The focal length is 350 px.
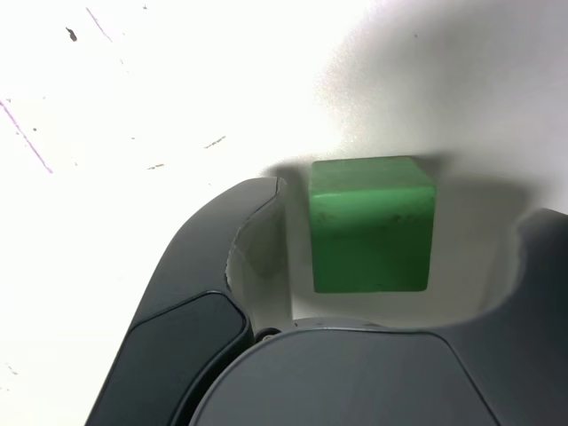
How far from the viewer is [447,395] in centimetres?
5.0

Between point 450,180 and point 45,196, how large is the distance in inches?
7.44

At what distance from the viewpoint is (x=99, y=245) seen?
0.177 m

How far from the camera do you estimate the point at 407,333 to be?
5.9 cm

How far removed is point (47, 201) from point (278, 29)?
13.7cm

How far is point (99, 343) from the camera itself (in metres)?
0.206

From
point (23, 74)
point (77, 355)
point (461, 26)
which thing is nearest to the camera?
point (461, 26)

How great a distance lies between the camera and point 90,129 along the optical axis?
15.3 centimetres

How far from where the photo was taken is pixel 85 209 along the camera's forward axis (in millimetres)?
170

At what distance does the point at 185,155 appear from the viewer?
153mm

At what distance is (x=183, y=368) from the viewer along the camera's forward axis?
60mm

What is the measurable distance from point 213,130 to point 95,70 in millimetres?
54

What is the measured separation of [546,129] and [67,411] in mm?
318

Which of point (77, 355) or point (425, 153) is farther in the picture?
point (77, 355)

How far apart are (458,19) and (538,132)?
0.054 m

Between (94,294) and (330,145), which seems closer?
(330,145)

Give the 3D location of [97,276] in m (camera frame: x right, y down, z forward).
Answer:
(-0.099, 0.034, 0.186)

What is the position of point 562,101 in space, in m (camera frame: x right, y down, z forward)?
(0.105, -0.042, 0.128)

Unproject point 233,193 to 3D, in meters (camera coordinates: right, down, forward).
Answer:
(-0.015, -0.006, 0.110)

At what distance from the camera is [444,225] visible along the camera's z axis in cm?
15.3

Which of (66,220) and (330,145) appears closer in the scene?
(330,145)

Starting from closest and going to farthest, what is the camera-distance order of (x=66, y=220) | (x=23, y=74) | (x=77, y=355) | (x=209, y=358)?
(x=209, y=358) < (x=23, y=74) < (x=66, y=220) < (x=77, y=355)
